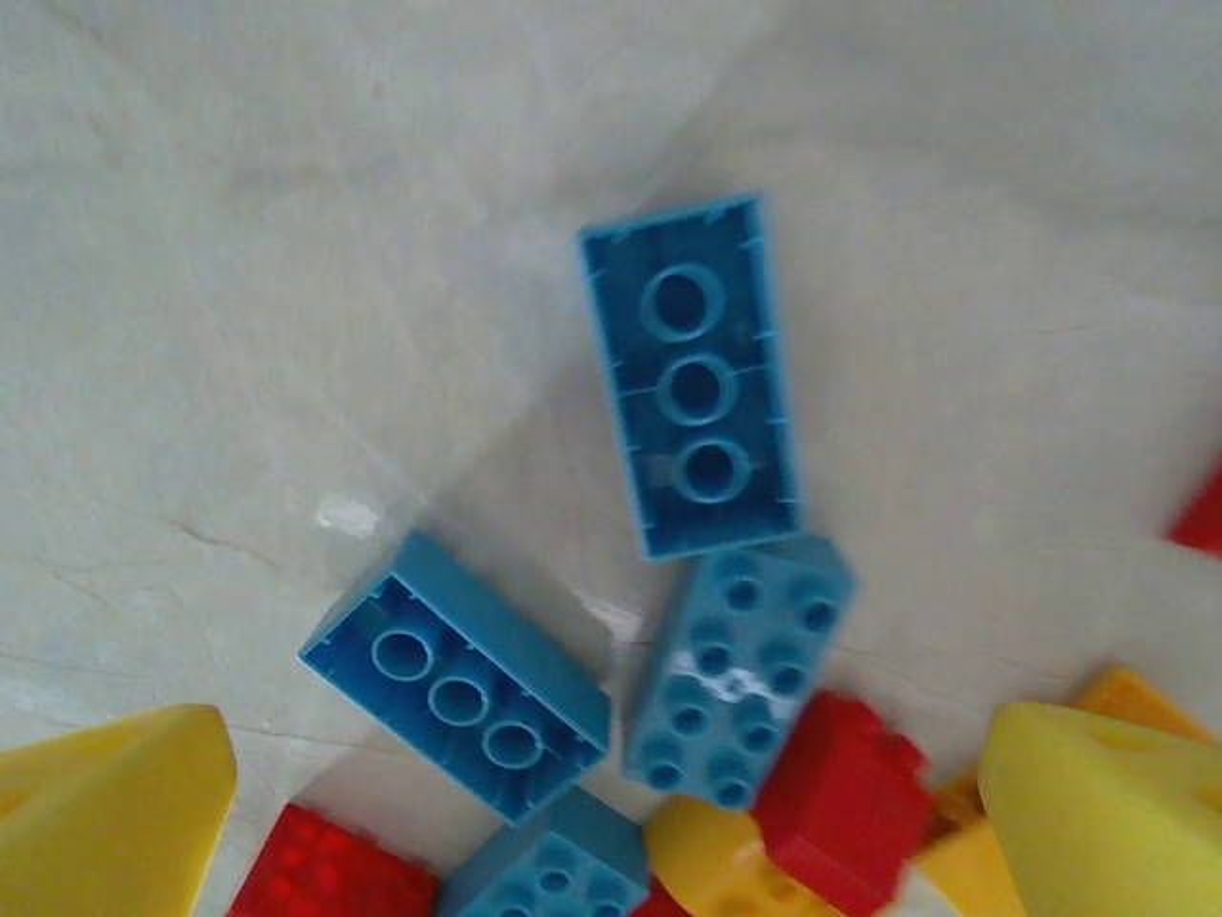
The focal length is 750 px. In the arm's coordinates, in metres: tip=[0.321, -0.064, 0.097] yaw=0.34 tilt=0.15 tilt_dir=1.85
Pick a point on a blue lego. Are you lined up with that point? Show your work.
Blue lego: pixel (728, 682)
Going straight down, the gripper lands at: (599, 510)
Error right in the image ≈ 0.027 m
Error up in the image ≈ -0.032 m
Image right, in the arm's axes = (cos(yaw), sin(yaw)) = (cos(0.34), sin(0.34)) = (0.943, 0.333)
Image up, in the arm's axes = (-sin(yaw), cos(yaw)) = (-0.333, 0.943)
Move = error right × image right + error up × image up = 0.027 × (0.943, 0.333) + (-0.032) × (-0.333, 0.943) = (0.036, -0.021) m
Goal = tip + move = (0.321, -0.064) + (0.036, -0.021) = (0.357, -0.085) m
Distance to move = √(0.036² + (-0.021)²) = 0.042 m
Lined up (within 0.02 m)? 0.042 ≥ 0.02, so no
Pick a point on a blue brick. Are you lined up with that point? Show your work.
Blue brick: pixel (422, 644)
Going straight down, the gripper lands at: (599, 510)
Error right in the image ≈ -0.039 m
Error up in the image ≈ -0.026 m
Image right, in the arm's axes = (cos(yaw), sin(yaw)) = (cos(0.34), sin(0.34)) = (0.943, 0.333)
Image up, in the arm's axes = (-sin(yaw), cos(yaw)) = (-0.333, 0.943)
Move = error right × image right + error up × image up = -0.039 × (0.943, 0.333) + (-0.026) × (-0.333, 0.943) = (-0.028, -0.038) m
Goal = tip + move = (0.321, -0.064) + (-0.028, -0.038) = (0.293, -0.102) m
Distance to move = √((-0.028)² + (-0.038)²) = 0.047 m
Lined up (within 0.02 m)? 0.047 ≥ 0.02, so no
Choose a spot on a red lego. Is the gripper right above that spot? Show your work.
Red lego: pixel (842, 810)
Going straight down, the gripper lands at: (599, 510)
Error right in the image ≈ 0.053 m
Error up in the image ≈ -0.062 m
Image right, in the arm's axes = (cos(yaw), sin(yaw)) = (cos(0.34), sin(0.34)) = (0.943, 0.333)
Image up, in the arm's axes = (-sin(yaw), cos(yaw)) = (-0.333, 0.943)
Move = error right × image right + error up × image up = 0.053 × (0.943, 0.333) + (-0.062) × (-0.333, 0.943) = (0.071, -0.041) m
Goal = tip + move = (0.321, -0.064) + (0.071, -0.041) = (0.392, -0.105) m
Distance to move = √(0.071² + (-0.041)²) = 0.082 m
Lined up (within 0.02 m)? 0.082 ≥ 0.02, so no
